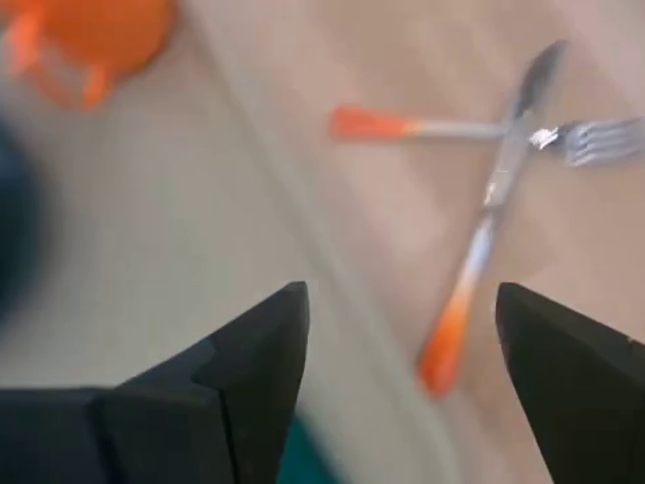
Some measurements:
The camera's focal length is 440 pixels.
Q: Would someone who claims the fork @ (604, 135) lies right of the image centre be mistaken?
A: No
Q: Viewed from the camera, which direction does the fork @ (604, 135) move if it trades places with the orange cup @ (108, 34): right or left?
A: Left
Q: Which is horizontally closer to the image's left edge, the orange cup @ (108, 34) or the knife @ (469, 288)?
A: The orange cup
Q: As seen from the camera, a string stretched from the knife @ (469, 288) to the gripper would run in which direction, right or left?
A: Left
